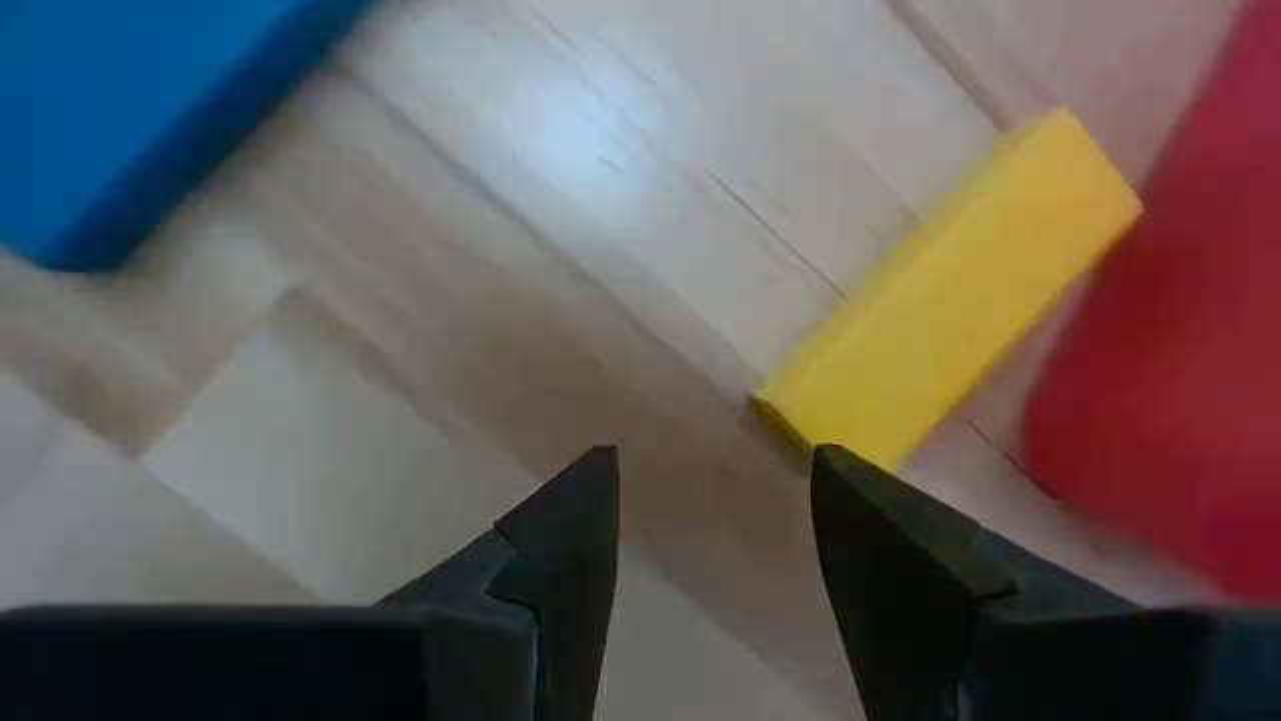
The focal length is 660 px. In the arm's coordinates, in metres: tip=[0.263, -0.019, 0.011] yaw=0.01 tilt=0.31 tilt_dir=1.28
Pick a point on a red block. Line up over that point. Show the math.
Red block: at (1153, 403)
Where the gripper would land: (696, 452)
Error right in the picture ≈ 0.072 m
Error up in the picture ≈ 0.011 m
Picture right, in the arm's axes = (cos(yaw), sin(yaw)) = (cos(0.01), sin(0.01)) = (1.000, 0.010)
Picture up, in the arm's axes = (-sin(yaw), cos(yaw)) = (-0.010, 1.000)
Move = error right × picture right + error up × picture up = 0.072 × (1.000, 0.010) + 0.011 × (-0.010, 1.000) = (0.072, 0.012) m
New position = tip + move = (0.263, -0.019) + (0.072, 0.012) = (0.335, -0.007) m
Distance to move = √(0.072² + 0.012²) = 0.073 m
Lined up before moving (within 0.02 m)? 0.073 ≥ 0.02, so no
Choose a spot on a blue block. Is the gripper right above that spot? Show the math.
Blue block: at (145, 81)
Where the gripper would land: (696, 452)
Error right in the picture ≈ -0.087 m
Error up in the picture ≈ 0.061 m
Picture right, in the arm's axes = (cos(yaw), sin(yaw)) = (cos(0.01), sin(0.01)) = (1.000, 0.010)
Picture up, in the arm's axes = (-sin(yaw), cos(yaw)) = (-0.010, 1.000)
Move = error right × picture right + error up × picture up = -0.087 × (1.000, 0.010) + 0.061 × (-0.010, 1.000) = (-0.088, 0.060) m
New position = tip + move = (0.263, -0.019) + (-0.088, 0.060) = (0.175, 0.041) m
Distance to move = √((-0.088)² + 0.060²) = 0.107 m
Lined up (within 0.02 m)? 0.107 ≥ 0.02, so no
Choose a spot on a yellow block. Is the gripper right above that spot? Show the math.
Yellow block: at (913, 339)
Where the gripper would land: (696, 452)
Error right in the picture ≈ 0.036 m
Error up in the picture ≈ 0.022 m
Picture right, in the arm's axes = (cos(yaw), sin(yaw)) = (cos(0.01), sin(0.01)) = (1.000, 0.010)
Picture up, in the arm's axes = (-sin(yaw), cos(yaw)) = (-0.010, 1.000)
Move = error right × picture right + error up × picture up = 0.036 × (1.000, 0.010) + 0.022 × (-0.010, 1.000) = (0.036, 0.022) m
New position = tip + move = (0.263, -0.019) + (0.036, 0.022) = (0.299, 0.003) m
Distance to move = √(0.036² + 0.022²) = 0.042 m
Lined up (within 0.02 m)? 0.042 ≥ 0.02, so no
